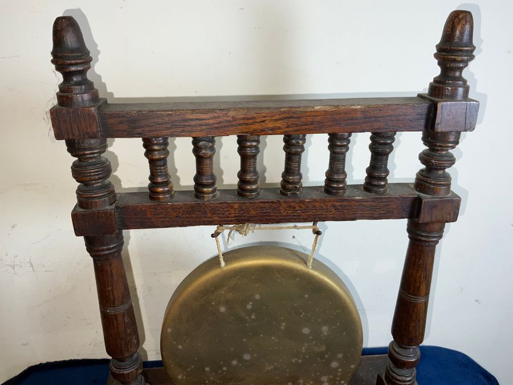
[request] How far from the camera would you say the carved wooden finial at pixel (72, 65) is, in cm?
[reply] Close to 69.5 cm.
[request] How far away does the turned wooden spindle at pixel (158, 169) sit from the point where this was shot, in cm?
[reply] 76.0 cm from the camera.
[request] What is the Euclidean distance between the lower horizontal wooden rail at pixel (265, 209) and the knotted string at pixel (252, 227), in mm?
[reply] ~47 mm
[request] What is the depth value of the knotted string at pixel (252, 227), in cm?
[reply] I'd say 82.1 cm.
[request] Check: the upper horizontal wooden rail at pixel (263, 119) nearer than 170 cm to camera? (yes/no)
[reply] Yes.
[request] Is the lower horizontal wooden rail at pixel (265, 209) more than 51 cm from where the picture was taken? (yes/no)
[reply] Yes.
